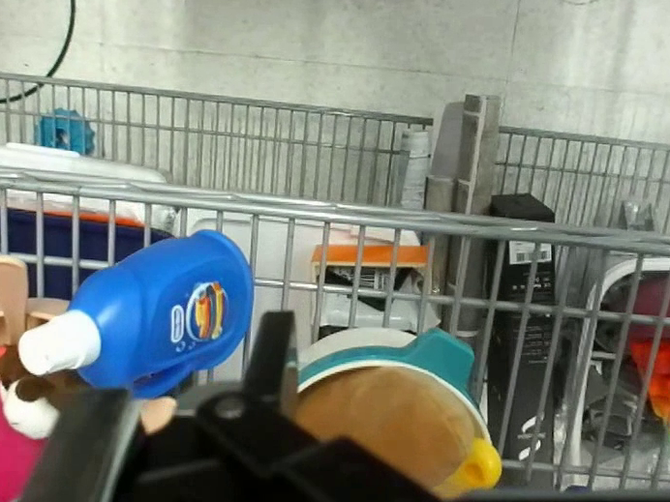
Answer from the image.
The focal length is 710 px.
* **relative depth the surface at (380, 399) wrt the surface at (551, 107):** -750 millimeters
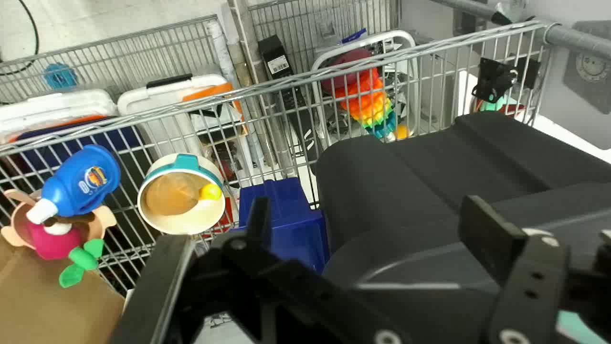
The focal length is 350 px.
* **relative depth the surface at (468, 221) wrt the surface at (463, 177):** -304 millimeters
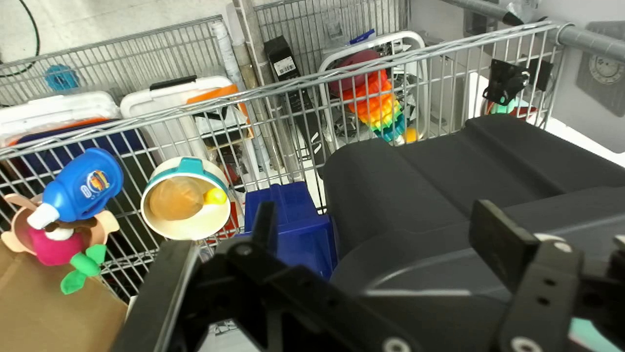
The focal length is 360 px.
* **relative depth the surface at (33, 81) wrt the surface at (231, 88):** 187 millimeters
